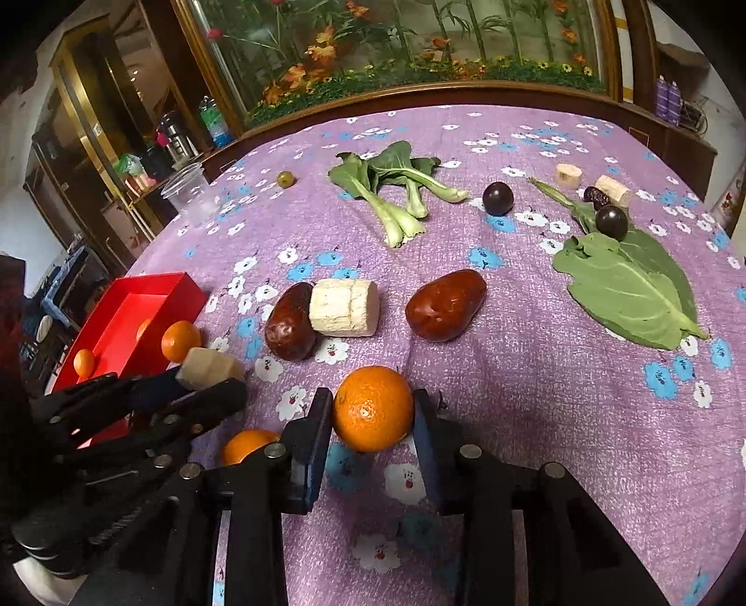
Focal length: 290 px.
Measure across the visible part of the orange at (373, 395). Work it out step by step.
Physical size ≈ 3.5 cm
Edges: (373, 365), (373, 453)
Apparent size = 453 - 365 = 88 px
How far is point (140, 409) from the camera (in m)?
0.115
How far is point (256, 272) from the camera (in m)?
0.229
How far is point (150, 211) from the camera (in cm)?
151.9
